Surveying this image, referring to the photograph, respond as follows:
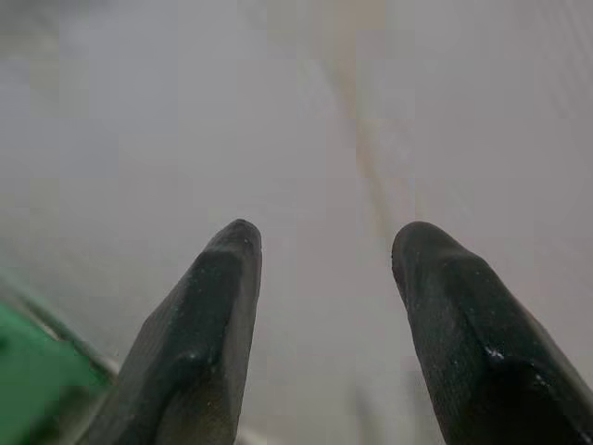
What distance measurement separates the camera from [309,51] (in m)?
0.136

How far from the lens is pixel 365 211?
17.4cm

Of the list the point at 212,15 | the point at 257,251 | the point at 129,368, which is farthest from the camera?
the point at 212,15

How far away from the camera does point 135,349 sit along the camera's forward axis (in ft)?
0.204

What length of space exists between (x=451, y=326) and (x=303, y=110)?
0.367 ft

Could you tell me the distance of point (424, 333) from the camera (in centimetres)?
8.2

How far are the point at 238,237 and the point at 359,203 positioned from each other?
0.317 feet

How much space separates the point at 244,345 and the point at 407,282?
44 mm

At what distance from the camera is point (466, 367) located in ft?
0.204

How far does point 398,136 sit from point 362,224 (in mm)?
52

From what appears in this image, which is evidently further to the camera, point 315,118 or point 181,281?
point 315,118

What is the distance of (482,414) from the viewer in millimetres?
61

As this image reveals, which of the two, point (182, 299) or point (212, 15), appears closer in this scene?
point (182, 299)

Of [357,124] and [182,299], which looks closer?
[182,299]

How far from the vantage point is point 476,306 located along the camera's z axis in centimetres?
6.3

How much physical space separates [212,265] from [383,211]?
11.2 centimetres

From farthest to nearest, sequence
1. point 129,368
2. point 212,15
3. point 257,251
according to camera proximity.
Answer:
point 212,15 > point 257,251 > point 129,368

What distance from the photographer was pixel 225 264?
7.3cm

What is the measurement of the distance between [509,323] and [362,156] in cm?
10.4

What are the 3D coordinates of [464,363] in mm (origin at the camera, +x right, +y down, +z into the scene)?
(28, 24, 63)

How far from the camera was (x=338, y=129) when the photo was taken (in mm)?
152

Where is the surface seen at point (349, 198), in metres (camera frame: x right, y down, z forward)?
(0.025, -0.009, 0.173)

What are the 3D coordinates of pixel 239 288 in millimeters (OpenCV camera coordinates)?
(-11, 13, 70)
